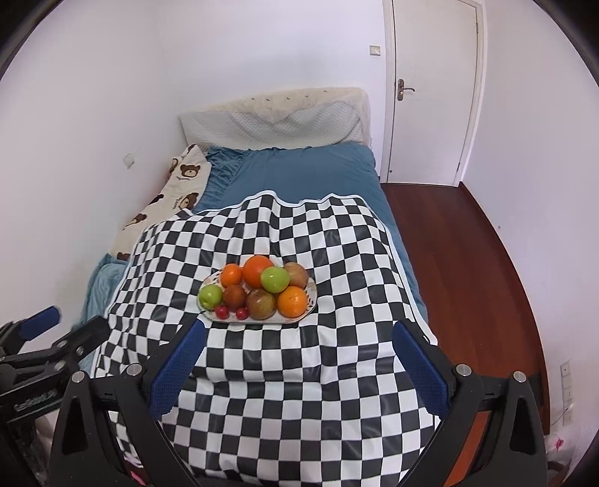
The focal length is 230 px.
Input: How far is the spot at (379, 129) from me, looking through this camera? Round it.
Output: 165cm
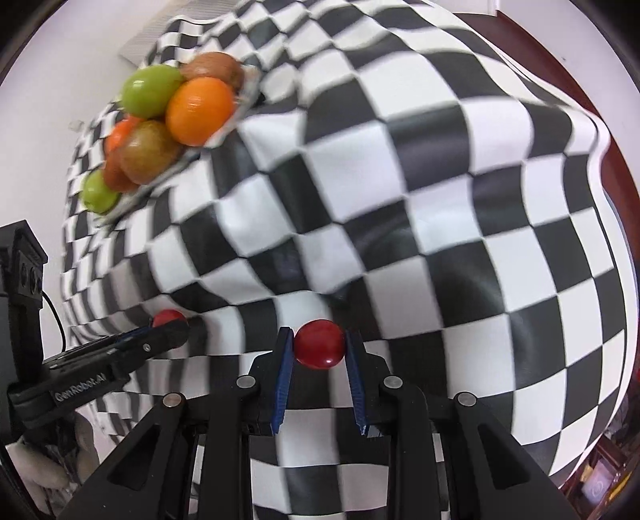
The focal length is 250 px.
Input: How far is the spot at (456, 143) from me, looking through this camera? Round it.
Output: 9cm
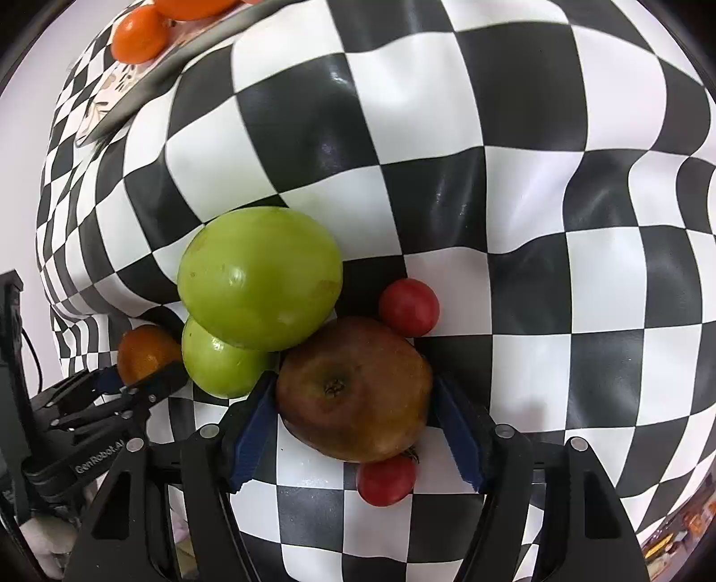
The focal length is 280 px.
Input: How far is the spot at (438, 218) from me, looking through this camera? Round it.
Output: 10cm
